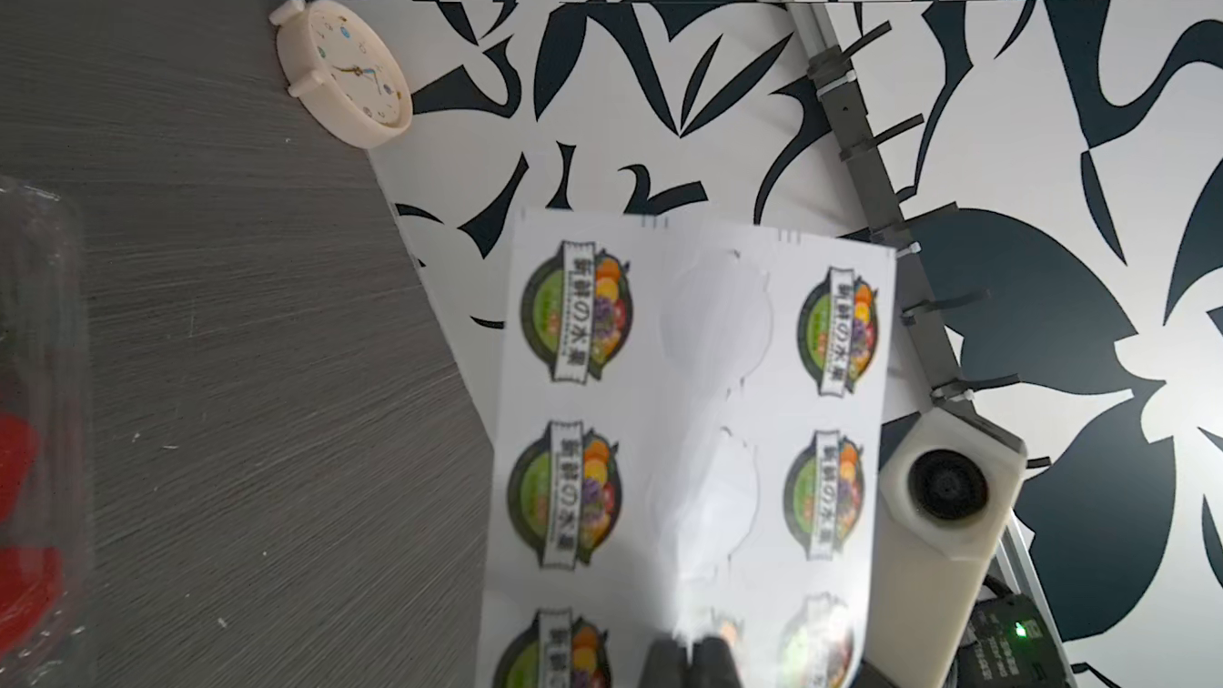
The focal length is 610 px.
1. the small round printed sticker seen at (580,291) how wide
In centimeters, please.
The small round printed sticker seen at (580,291) is approximately 1.8 cm in width.
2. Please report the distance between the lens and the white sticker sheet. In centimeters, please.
The scene depth at the white sticker sheet is 9.5 cm.
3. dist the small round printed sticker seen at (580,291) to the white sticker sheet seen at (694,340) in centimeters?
The straight-line distance between the small round printed sticker seen at (580,291) and the white sticker sheet seen at (694,340) is 1.9 cm.
